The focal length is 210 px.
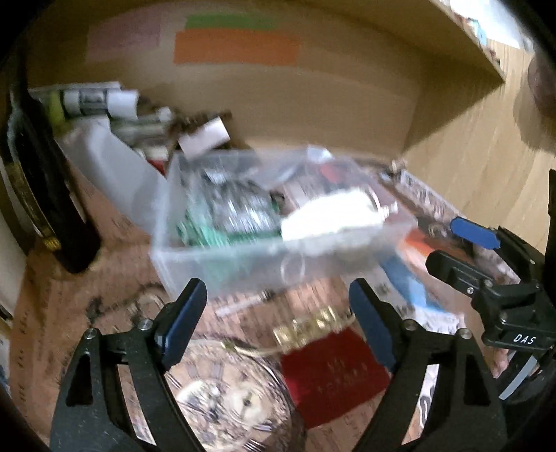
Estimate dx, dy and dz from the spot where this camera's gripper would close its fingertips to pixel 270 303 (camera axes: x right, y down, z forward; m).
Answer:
(-0.006, 0.040, 0.064)

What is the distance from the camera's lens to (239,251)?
14.2cm

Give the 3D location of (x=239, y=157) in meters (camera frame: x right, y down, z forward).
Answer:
(-0.049, -0.087, 0.262)

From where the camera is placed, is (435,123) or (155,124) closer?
(155,124)

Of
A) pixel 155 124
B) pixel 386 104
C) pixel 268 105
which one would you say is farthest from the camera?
pixel 386 104

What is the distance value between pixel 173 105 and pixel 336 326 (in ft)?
1.280

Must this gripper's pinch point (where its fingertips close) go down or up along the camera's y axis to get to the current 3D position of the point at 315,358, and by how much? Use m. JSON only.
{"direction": "down", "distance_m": 0.074}

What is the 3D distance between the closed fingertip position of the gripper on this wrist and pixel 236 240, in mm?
67

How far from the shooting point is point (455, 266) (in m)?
0.099

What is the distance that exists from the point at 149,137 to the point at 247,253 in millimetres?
203

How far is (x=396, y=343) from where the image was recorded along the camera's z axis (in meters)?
0.060

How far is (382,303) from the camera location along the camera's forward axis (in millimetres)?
84

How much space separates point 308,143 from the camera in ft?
1.334

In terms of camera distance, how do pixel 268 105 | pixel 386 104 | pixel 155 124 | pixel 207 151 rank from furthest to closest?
pixel 386 104 → pixel 268 105 → pixel 207 151 → pixel 155 124

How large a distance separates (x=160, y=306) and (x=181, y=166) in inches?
6.60

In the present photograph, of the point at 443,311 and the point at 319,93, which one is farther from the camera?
the point at 319,93

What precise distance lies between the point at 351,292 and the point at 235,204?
121 mm

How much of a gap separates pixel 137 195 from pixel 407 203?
18.39 inches

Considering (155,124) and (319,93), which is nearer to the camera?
(155,124)

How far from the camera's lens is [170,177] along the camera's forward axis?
0.186 meters

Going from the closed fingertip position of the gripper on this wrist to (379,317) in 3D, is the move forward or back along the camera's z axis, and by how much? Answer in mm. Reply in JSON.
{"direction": "back", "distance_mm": 55}

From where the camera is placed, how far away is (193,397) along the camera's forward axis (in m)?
0.112

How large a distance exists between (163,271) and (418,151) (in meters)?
0.542

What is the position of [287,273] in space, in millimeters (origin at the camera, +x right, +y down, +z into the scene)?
(9, 43, 188)

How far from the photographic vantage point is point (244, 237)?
185 mm

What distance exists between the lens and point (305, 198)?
1.103 ft

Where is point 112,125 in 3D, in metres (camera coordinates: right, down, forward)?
(-0.200, -0.119, 0.178)
